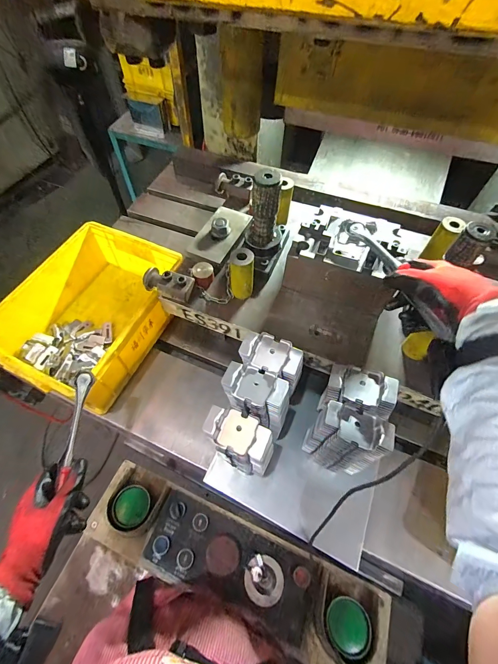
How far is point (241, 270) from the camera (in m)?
0.539
